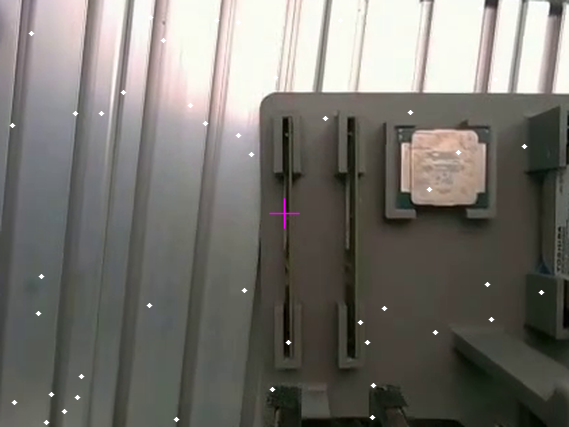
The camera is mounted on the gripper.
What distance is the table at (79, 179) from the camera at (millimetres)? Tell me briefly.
The camera is 331 mm from the table at (79, 179).
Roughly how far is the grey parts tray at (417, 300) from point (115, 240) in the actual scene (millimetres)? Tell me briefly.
The distance is about 188 mm.
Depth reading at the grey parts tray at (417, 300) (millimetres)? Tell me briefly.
Close to 317 mm.
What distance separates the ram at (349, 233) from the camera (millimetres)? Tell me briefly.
Looks like 307 mm.
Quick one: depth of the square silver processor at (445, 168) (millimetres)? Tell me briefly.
Depth: 304 mm.
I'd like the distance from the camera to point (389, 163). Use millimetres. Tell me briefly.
Approximately 307 mm.
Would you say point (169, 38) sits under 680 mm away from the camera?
yes
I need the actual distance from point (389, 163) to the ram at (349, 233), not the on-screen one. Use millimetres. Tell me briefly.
Close to 47 mm.
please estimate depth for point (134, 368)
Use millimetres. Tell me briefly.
It's 329 mm away.
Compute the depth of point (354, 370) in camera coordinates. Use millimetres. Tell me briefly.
About 316 mm from the camera.
